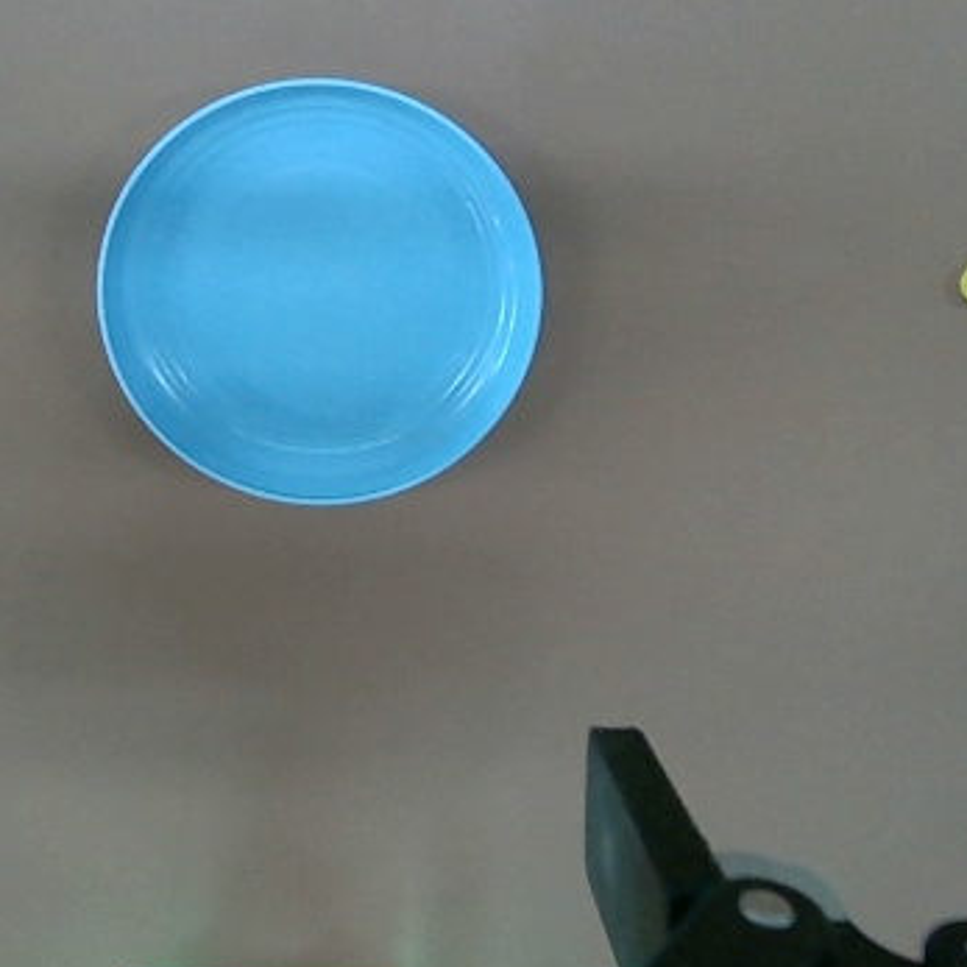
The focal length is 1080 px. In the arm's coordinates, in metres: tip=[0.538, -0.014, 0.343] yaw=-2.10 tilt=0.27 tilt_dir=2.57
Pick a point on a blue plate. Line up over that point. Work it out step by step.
Blue plate: pixel (321, 274)
Spot straight below the gripper: (324, 214)
Gap right in the image ≈ -0.002 m
Gap up in the image ≈ -0.028 m
Image right, in the arm's axes = (cos(yaw), sin(yaw)) = (cos(-2.10), sin(-2.10)) = (-0.505, -0.863)
Image up, in the arm's axes = (-sin(yaw), cos(yaw)) = (0.863, -0.505)
Move = gap right × image right + gap up × image up = -0.002 × (-0.505, -0.863) + (-0.028) × (0.863, -0.505) = (-0.023, 0.016) m
Target = tip + move = (0.538, -0.014) + (-0.023, 0.016) = (0.515, 0.002) m
Distance to move = √((-0.023)² + 0.016²) = 0.028 m
Lined up already (within 0.02 m)? 0.028 ≥ 0.02, so no
